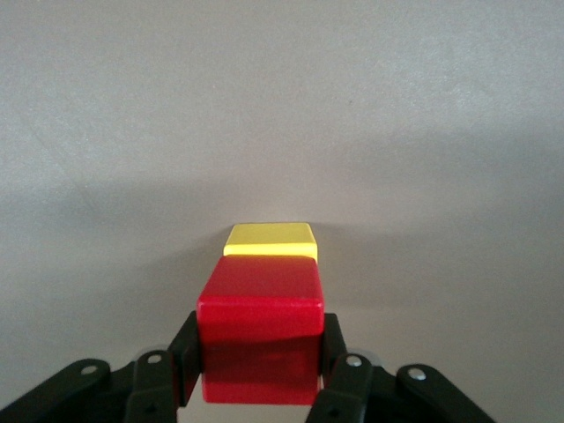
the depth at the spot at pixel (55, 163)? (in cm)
22.0
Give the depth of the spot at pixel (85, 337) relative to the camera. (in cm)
24.6
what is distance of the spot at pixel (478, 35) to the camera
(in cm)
20.6
